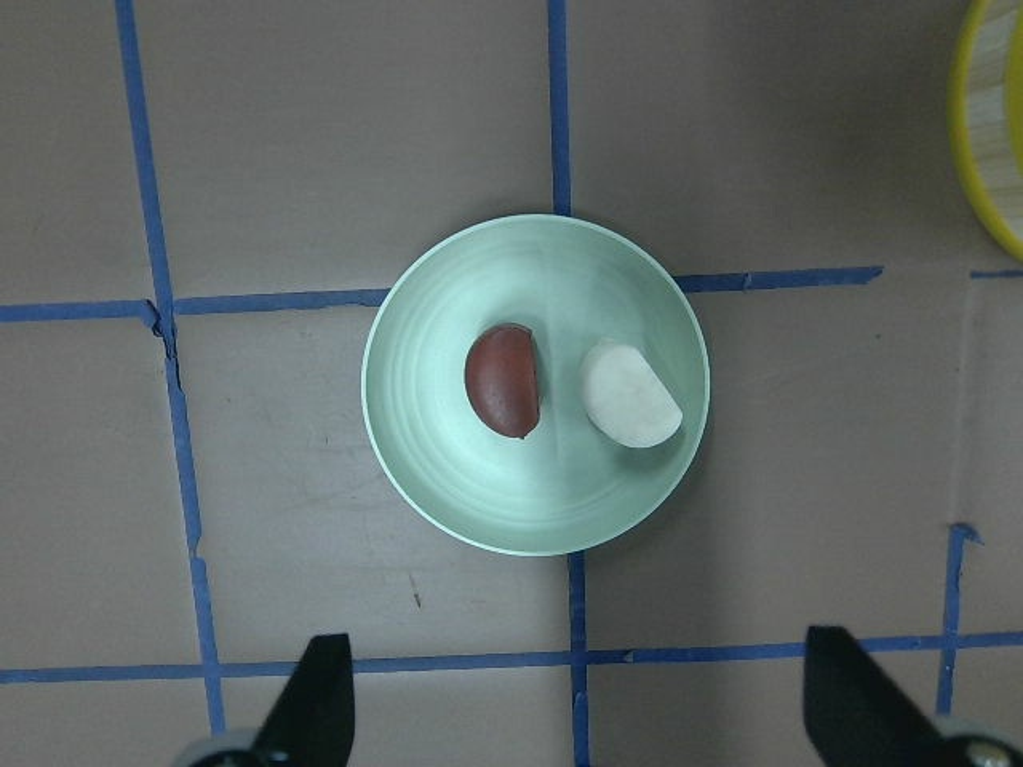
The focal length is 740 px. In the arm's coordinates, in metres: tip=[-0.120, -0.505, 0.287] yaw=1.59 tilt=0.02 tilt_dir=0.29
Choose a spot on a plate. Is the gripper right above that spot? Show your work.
Plate: pixel (560, 491)
Spot straight below the gripper: (538, 427)
Error right in the picture ≈ 0.013 m
Error up in the picture ≈ -0.047 m
Picture right, in the arm's axes = (cos(yaw), sin(yaw)) = (cos(1.59), sin(1.59)) = (-0.019, 1.000)
Picture up, in the arm's axes = (-sin(yaw), cos(yaw)) = (-1.000, -0.019)
Move = error right × picture right + error up × picture up = 0.013 × (-0.019, 1.000) + (-0.047) × (-1.000, -0.019) = (0.047, 0.014) m
Target = tip + move = (-0.120, -0.505) + (0.047, 0.014) = (-0.073, -0.491) m
Distance to move = √(0.047² + 0.014²) = 0.049 m
Lined up (within 0.02 m)? 0.049 ≥ 0.02, so no
